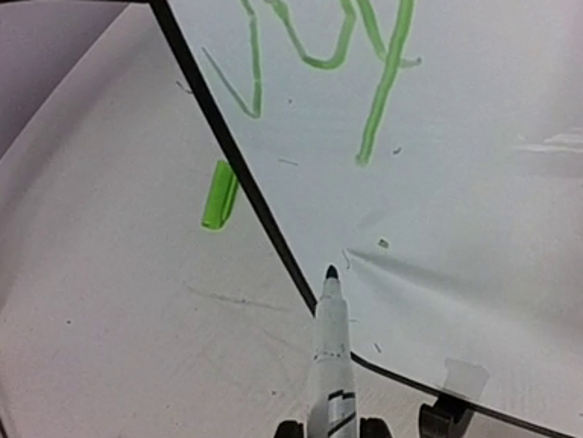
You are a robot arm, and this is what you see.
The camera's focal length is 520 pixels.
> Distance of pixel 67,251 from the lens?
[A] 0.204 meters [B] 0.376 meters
B
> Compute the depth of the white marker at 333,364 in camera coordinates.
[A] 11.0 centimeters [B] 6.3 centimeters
A
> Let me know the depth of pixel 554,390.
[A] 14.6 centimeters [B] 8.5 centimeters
A
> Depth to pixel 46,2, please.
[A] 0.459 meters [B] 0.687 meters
A
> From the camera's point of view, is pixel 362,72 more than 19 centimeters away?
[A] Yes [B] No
B
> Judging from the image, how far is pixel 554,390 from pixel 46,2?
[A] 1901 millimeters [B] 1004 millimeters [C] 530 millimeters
C
